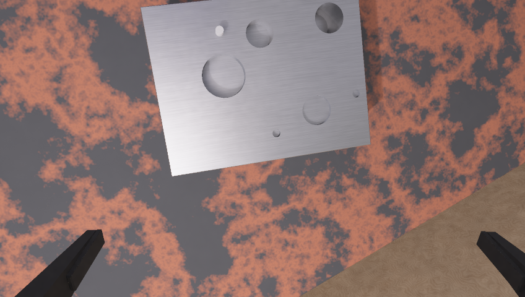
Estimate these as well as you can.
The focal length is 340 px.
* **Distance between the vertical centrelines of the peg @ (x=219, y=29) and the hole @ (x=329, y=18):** 8.8 cm
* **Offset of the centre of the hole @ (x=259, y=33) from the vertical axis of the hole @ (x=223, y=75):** 4.4 cm
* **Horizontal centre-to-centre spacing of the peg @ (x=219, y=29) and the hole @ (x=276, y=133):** 9.1 cm
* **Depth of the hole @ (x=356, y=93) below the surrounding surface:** 0.4 cm
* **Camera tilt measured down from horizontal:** 78°
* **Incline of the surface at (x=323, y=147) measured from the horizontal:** 0°
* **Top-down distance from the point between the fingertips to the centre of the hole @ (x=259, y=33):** 9.1 cm
